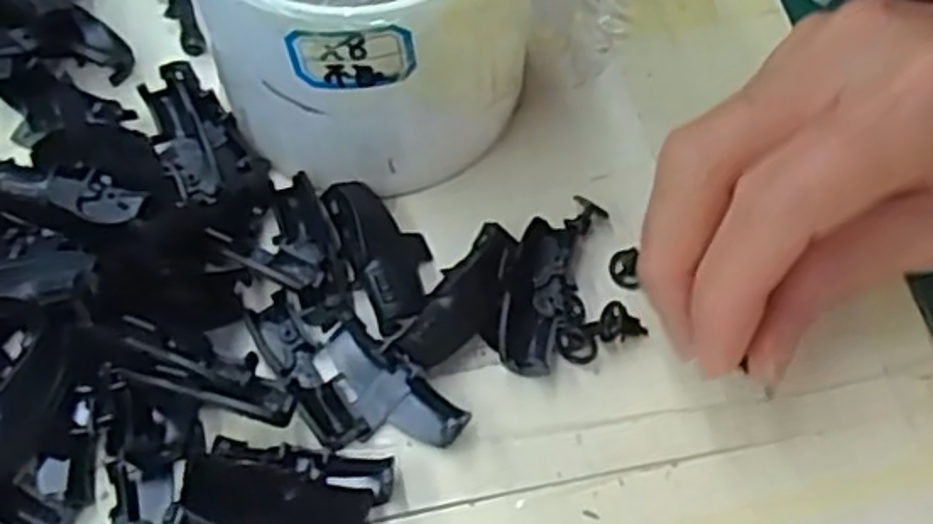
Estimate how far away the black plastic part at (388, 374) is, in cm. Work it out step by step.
Edges: (327, 340), (449, 445)
Actual size ~ 3.9 cm
Apparent size = sqrt((449 - 327)**2 + (445 - 340)**2) = 161 px
Focal length ~ 960 px
Distance from the camera = focal length * actual size / apparent size = 960 * 3.9 / 161 = 23.3 cm
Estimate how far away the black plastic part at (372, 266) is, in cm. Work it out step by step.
Edges: (332, 184), (400, 327)
Actual size ~ 4.1 cm
Apparent size = sqrt((400 - 332)**2 + (327 - 184)**2) = 158 px
Distance from the camera = focal length * actual size / apparent size = 960 * 4.1 / 158 = 24.9 cm
